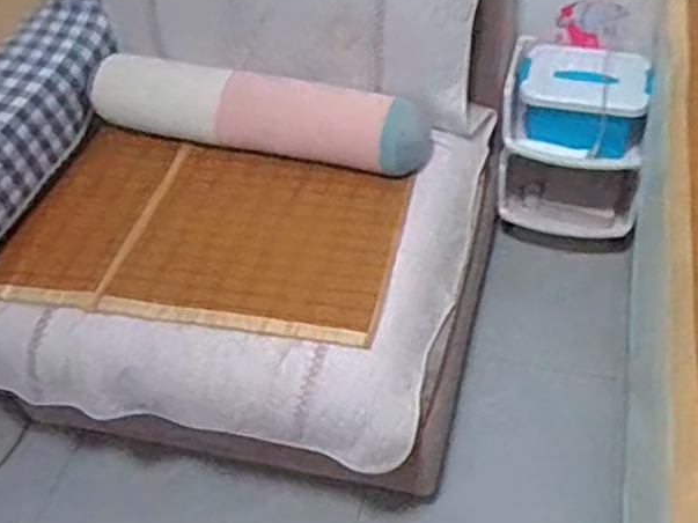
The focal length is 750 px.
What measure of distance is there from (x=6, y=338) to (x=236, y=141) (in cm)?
53.5

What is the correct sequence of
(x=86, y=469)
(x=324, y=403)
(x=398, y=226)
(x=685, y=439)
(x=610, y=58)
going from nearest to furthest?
(x=685, y=439)
(x=324, y=403)
(x=398, y=226)
(x=610, y=58)
(x=86, y=469)

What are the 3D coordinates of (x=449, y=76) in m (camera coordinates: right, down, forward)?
(0.192, -0.353, 1.407)

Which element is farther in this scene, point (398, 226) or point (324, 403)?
point (398, 226)

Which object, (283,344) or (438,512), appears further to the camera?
(438,512)

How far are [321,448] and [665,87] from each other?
90.3 centimetres

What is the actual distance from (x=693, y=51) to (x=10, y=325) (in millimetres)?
1309

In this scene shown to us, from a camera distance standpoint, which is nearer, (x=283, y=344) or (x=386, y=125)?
(x=283, y=344)

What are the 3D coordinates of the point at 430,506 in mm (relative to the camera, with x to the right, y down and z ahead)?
(159, 467, 1477)

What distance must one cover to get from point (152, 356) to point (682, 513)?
818 millimetres

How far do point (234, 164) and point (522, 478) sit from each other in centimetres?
80.6

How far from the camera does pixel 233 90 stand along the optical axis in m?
1.423

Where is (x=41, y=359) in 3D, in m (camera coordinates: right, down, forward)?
(-0.514, 0.161, 1.349)

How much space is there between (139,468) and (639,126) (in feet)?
4.124

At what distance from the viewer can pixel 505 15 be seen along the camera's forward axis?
1478 mm

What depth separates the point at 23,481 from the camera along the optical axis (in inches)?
65.96

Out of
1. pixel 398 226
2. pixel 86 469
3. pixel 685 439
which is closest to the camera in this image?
pixel 685 439

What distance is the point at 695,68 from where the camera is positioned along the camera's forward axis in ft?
4.150

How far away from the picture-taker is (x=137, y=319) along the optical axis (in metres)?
1.280

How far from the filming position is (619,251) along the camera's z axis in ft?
5.814

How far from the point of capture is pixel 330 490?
1531 mm

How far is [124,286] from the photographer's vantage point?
1.356m

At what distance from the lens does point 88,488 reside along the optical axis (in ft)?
5.435
